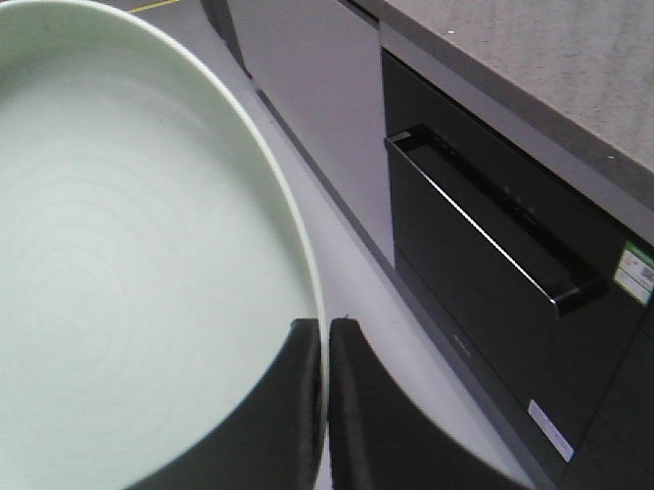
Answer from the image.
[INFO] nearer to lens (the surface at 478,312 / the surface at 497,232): The surface at 497,232
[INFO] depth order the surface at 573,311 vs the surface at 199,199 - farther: The surface at 573,311
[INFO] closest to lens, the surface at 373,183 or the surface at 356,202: The surface at 373,183
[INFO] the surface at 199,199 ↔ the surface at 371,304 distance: 1257mm
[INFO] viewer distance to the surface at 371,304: 1384mm
